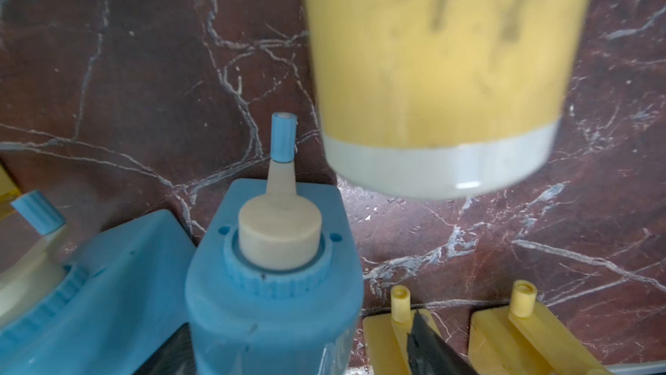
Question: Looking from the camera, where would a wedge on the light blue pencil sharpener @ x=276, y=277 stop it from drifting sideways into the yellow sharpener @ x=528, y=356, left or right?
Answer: Right.

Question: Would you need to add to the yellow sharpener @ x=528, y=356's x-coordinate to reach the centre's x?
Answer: No.

